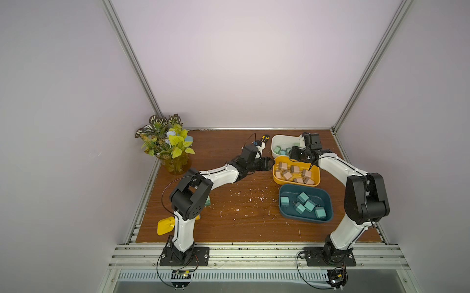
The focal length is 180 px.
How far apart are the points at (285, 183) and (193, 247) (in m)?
0.51
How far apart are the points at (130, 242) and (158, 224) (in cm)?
14.0
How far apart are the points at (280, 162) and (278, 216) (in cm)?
30.2
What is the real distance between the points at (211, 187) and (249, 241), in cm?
41.9
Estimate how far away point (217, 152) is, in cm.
111.0
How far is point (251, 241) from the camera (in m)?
0.79
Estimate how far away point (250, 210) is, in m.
0.88
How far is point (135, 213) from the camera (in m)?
0.92
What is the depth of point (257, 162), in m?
0.82
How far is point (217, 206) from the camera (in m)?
0.89
